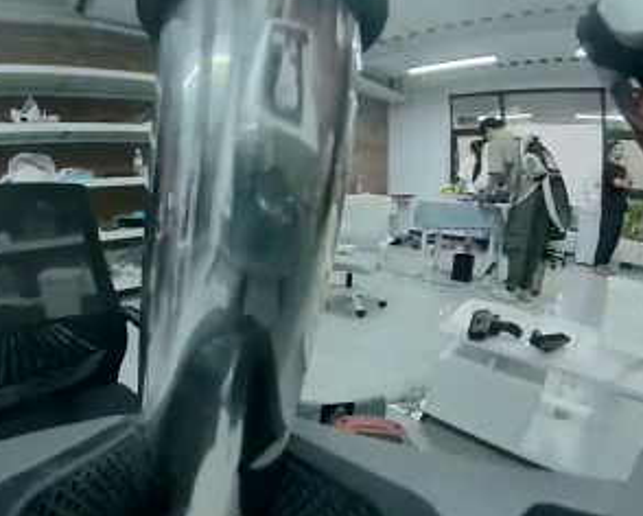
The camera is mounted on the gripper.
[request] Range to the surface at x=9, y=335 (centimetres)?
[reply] About 48cm from the camera.
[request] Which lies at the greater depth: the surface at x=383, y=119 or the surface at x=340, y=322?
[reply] The surface at x=383, y=119, it's more distant.
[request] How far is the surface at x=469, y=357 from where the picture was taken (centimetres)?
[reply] Maybe 143cm.
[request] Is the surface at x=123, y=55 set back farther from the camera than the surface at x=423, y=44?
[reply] No
